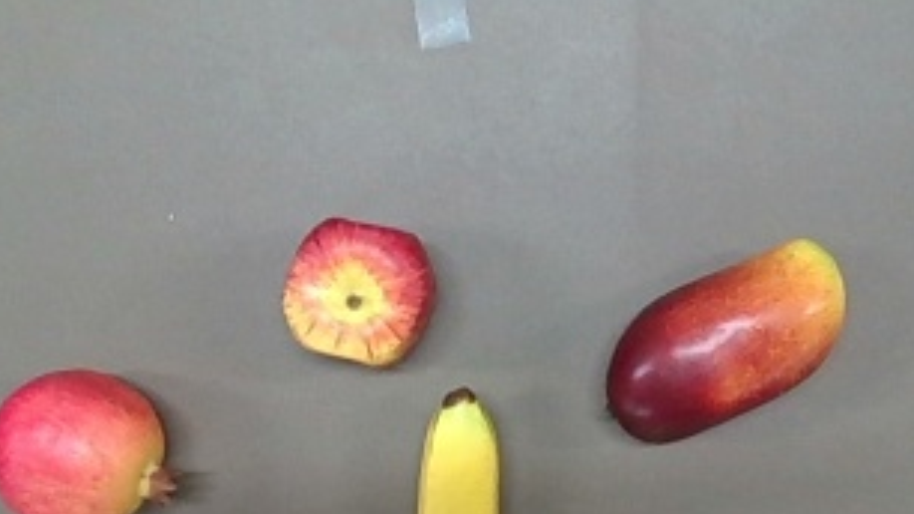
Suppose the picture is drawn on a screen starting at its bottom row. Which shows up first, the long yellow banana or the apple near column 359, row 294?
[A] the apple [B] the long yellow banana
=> B
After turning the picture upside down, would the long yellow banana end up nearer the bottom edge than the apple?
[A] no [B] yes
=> A
